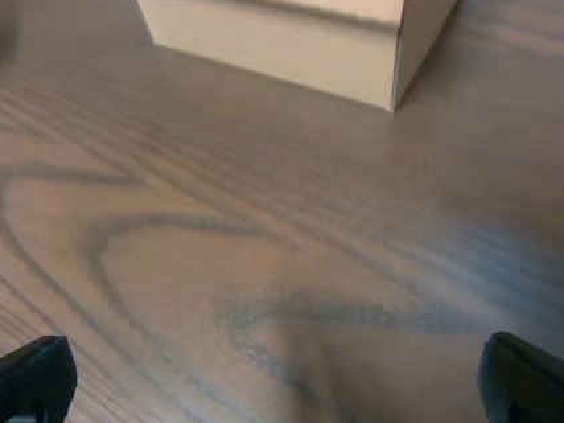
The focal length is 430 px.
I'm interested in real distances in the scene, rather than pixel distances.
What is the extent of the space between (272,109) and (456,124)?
11.0cm

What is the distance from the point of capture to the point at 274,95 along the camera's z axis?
0.913 ft

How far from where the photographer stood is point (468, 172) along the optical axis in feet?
0.750

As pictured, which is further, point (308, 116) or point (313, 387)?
point (308, 116)

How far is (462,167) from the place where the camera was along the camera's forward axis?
0.231 meters

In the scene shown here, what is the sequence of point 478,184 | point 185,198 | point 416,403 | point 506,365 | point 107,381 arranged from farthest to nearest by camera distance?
point 185,198 > point 478,184 > point 107,381 > point 416,403 > point 506,365

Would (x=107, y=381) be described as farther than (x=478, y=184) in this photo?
No

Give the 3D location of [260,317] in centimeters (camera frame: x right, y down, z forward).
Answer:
(-1.0, 5.0, 20.2)

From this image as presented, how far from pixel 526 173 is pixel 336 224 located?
0.102m

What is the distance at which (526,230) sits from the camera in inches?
8.16

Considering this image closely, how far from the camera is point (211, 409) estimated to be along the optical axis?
18.4 centimetres

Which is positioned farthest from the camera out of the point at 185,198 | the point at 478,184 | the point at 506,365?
the point at 185,198

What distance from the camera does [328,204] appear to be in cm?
23.0

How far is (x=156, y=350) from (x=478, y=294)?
15.1 centimetres

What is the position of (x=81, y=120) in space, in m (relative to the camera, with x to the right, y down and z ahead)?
(-0.139, -0.063, 0.292)

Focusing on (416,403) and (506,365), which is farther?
(416,403)

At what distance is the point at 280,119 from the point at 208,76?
0.230 ft

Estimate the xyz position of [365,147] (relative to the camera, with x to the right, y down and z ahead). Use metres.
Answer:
(0.048, -0.037, 0.247)

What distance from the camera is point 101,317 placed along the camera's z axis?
21.3 cm

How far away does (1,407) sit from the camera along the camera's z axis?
7.2cm

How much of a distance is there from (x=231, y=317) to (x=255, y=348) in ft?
0.062

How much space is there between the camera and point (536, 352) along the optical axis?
0.081m

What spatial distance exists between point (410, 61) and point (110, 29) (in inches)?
9.60
